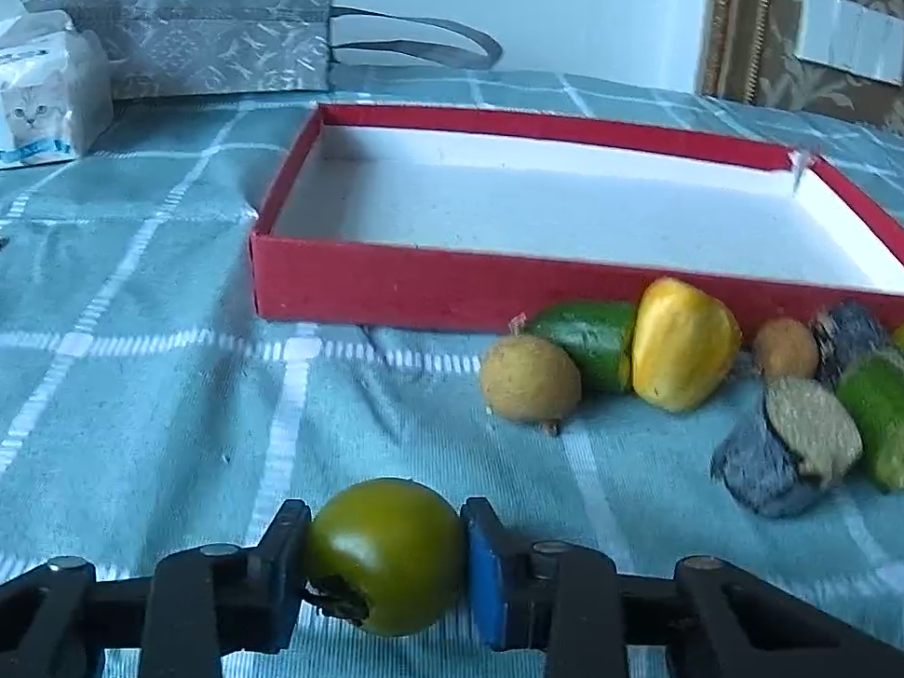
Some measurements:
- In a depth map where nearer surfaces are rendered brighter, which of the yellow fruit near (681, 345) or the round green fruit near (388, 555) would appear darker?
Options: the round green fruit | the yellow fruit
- the yellow fruit
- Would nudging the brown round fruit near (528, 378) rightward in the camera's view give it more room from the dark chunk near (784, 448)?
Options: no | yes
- no
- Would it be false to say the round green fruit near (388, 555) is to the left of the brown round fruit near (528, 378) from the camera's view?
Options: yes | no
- no
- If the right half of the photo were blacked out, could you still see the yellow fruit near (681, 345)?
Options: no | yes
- no
